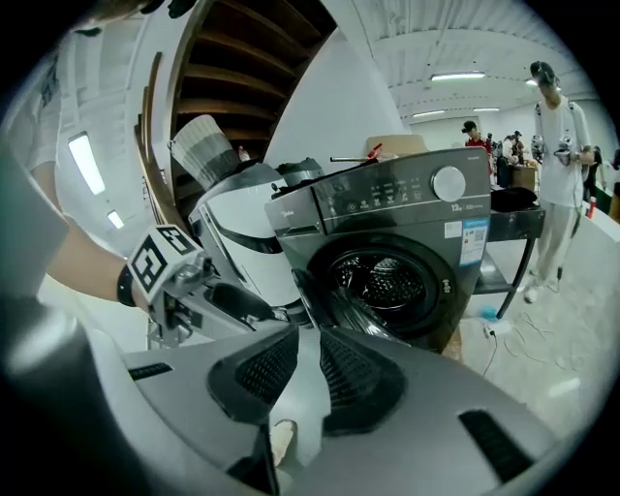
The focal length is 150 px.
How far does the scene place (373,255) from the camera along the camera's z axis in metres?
0.366

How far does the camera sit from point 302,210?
38.5 centimetres

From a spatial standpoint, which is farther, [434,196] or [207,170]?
[207,170]

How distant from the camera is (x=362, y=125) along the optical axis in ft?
3.986

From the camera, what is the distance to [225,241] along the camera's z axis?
2.610ft

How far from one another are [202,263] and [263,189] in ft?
2.232

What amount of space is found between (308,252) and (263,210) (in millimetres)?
431

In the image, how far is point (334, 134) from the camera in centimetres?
135.3

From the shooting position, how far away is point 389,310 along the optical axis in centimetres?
52.3

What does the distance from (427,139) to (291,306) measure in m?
2.008

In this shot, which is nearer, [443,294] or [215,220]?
[443,294]

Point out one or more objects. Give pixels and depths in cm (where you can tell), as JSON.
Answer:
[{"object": "drum", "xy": [383, 282]}, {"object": "door", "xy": [302, 290]}, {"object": "dark grey washing machine", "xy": [408, 209], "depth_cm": 26.1}]

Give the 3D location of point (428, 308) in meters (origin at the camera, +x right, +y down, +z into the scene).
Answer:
(0.380, 0.182, 0.375)

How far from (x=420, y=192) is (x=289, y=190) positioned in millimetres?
398

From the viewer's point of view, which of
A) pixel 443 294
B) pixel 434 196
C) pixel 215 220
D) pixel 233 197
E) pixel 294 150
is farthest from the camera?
pixel 294 150

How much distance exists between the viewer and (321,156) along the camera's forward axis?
1545 mm

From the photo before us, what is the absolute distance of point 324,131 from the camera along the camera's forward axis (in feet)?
4.491

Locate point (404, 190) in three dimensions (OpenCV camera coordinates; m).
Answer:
(0.186, -0.121, 0.247)
